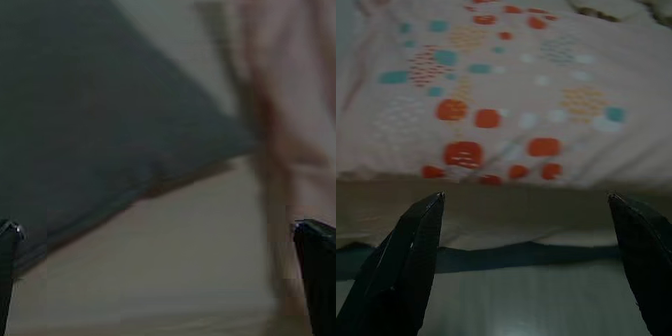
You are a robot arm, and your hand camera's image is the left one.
the point at 170,281 range from camera (cm):
38.7
the point at 46,295 depth (cm):
37.9
lens-to-point at 76,320 distance (cm):
37.1
distance from camera to the point at 312,309 (cm):
10.2
lens-to-point at 164,322 distance (cm):
37.8
